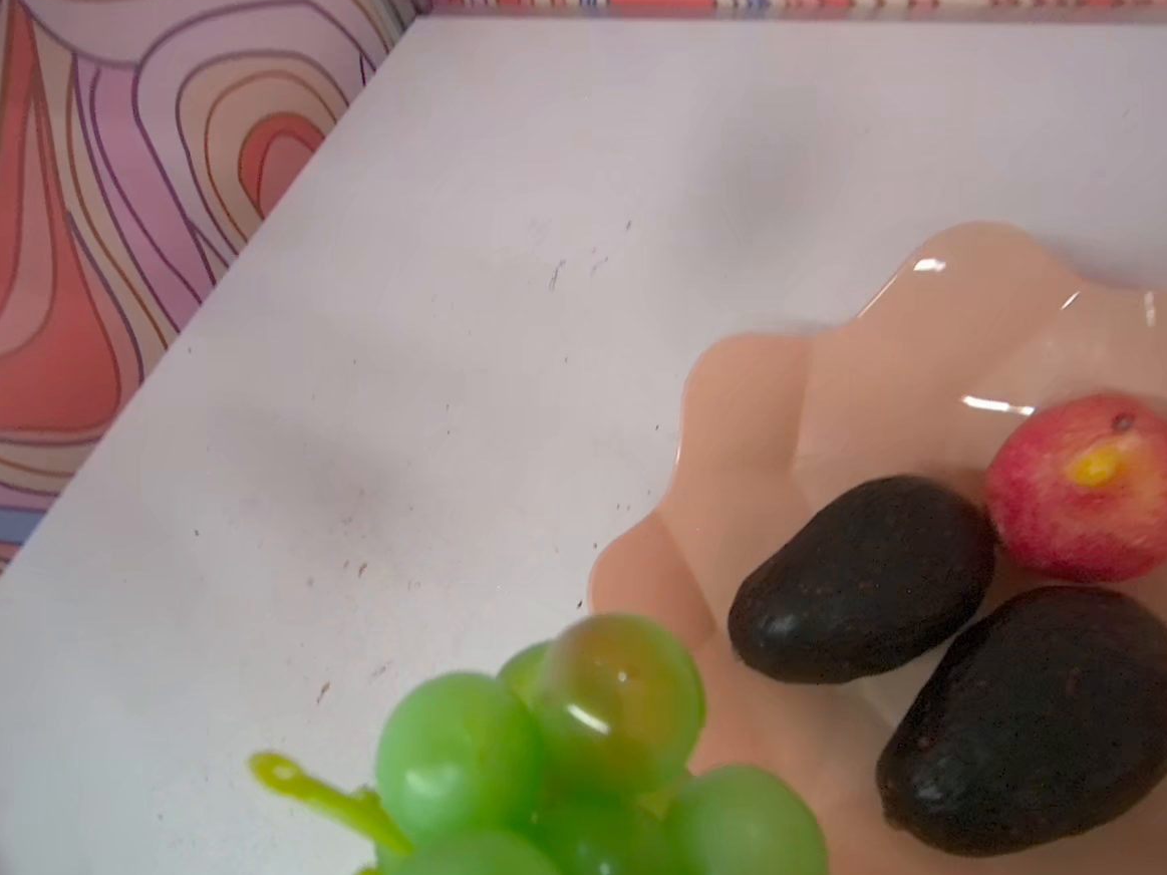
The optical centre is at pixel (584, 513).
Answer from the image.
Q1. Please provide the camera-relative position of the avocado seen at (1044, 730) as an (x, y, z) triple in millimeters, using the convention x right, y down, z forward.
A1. 137, 55, 190

